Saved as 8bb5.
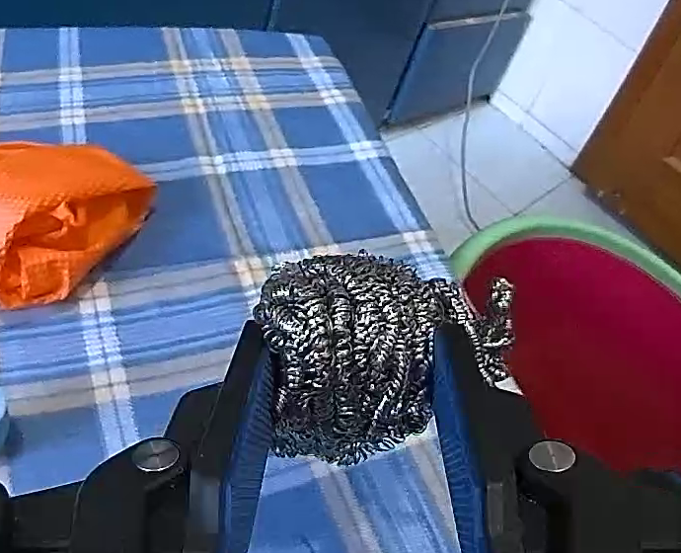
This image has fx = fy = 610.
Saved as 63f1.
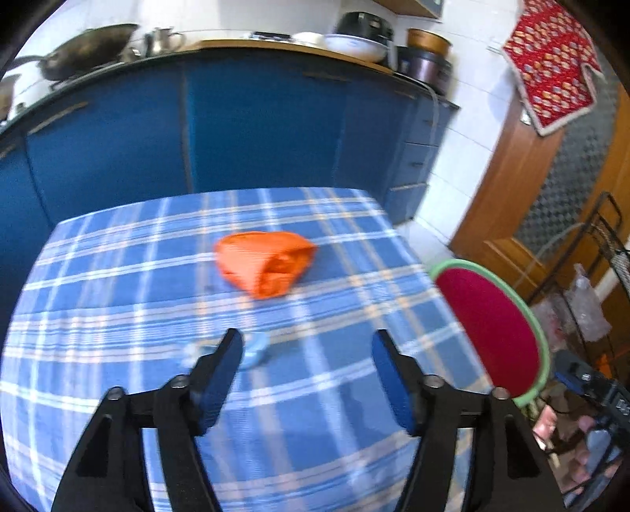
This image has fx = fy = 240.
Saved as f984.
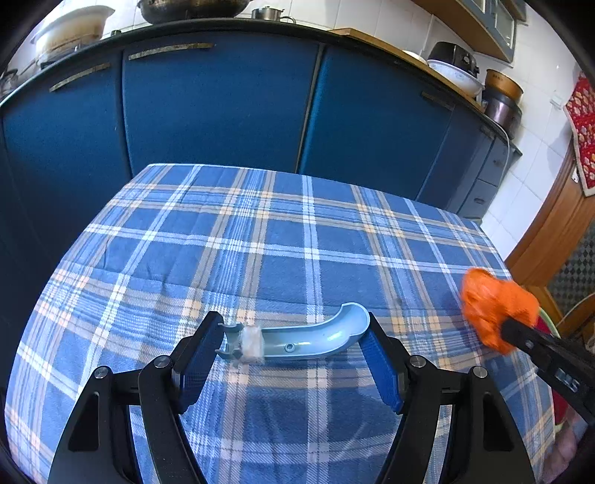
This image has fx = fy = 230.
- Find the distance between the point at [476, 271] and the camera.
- ~0.149 meters.
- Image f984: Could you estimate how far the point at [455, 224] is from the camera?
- ~0.288 meters.
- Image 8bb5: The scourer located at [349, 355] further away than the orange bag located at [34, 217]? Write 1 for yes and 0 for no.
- 0
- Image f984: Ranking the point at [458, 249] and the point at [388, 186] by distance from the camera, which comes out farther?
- The point at [388, 186].
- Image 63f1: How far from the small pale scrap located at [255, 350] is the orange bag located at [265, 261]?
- ~0.072 meters.
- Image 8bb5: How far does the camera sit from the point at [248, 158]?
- ~0.301 meters.
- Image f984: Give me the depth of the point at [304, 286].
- ~0.171 meters.
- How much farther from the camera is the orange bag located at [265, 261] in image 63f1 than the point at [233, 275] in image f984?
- 0.027 meters.
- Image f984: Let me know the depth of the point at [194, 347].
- ~0.081 meters.
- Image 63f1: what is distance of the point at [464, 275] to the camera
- ~0.344 meters.
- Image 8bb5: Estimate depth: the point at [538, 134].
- ~1.434 meters.
